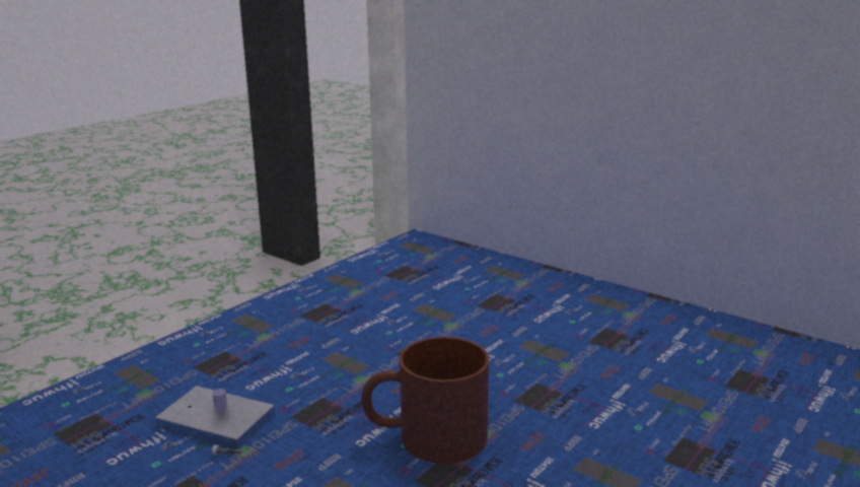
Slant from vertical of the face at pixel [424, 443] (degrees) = 0
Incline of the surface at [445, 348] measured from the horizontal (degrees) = 90
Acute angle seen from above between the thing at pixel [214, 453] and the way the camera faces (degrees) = 85
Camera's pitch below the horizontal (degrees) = 21
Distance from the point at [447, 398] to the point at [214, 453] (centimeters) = 22.6
